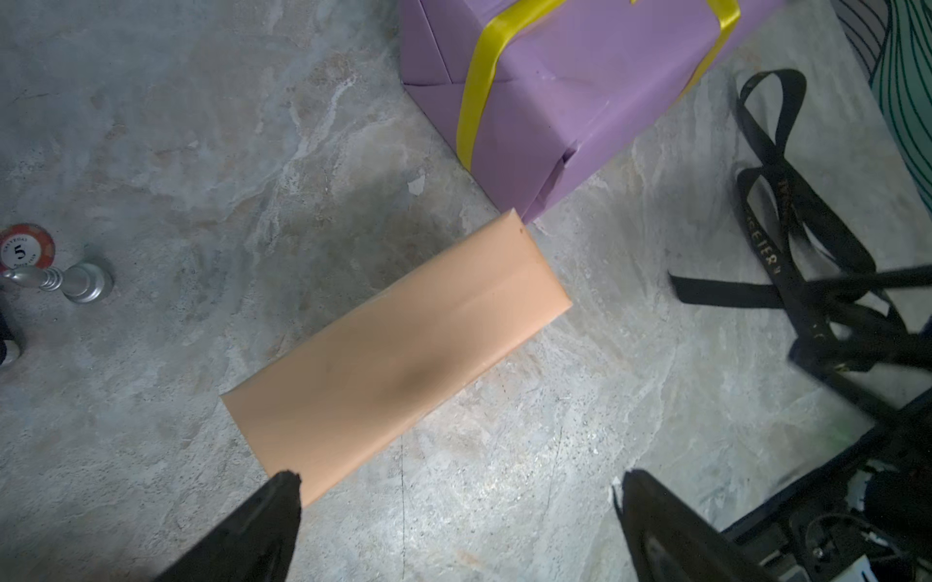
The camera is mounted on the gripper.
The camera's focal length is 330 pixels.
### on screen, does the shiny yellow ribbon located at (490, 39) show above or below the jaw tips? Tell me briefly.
In the photo, the shiny yellow ribbon located at (490, 39) is above the jaw tips.

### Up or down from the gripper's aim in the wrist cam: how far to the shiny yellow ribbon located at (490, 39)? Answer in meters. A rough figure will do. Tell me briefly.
That's 0.13 meters up, gripper frame.

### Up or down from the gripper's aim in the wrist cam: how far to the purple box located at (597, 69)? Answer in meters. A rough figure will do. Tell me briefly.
That's 0.11 meters up, gripper frame.

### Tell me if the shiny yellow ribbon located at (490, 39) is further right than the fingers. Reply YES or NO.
YES

